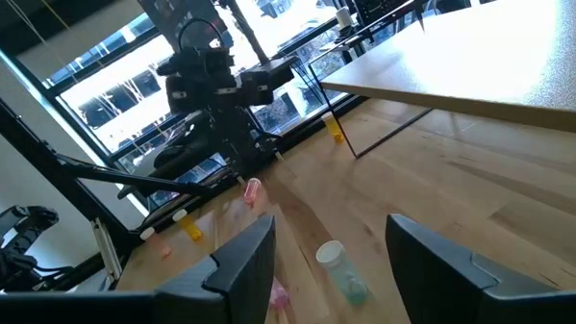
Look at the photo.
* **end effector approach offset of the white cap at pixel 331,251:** 5.7 inches.
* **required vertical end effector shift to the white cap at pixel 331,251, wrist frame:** Down: 4.4 inches.
